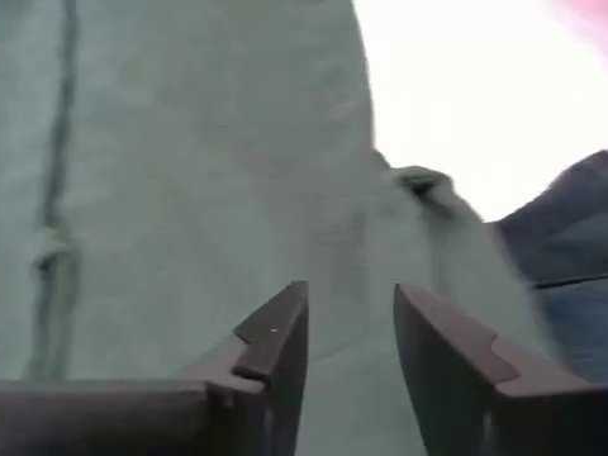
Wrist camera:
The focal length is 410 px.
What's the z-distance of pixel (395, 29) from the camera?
33.0 centimeters.
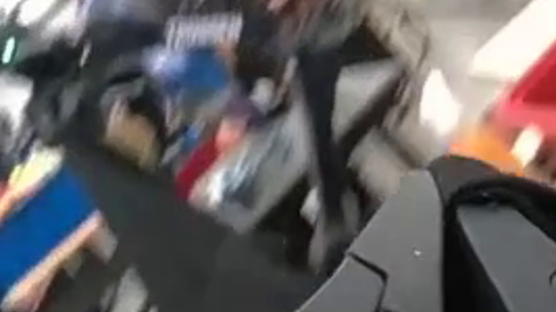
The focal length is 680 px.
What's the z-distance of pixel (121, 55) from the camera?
75.3 centimeters.
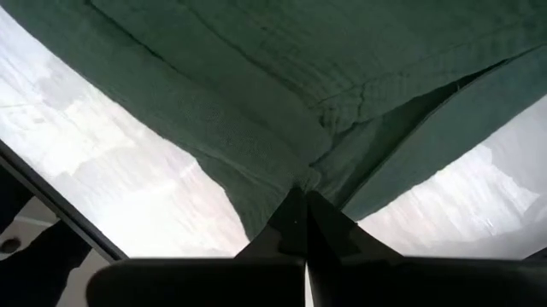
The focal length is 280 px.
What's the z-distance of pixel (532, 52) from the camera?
14.4 centimeters.
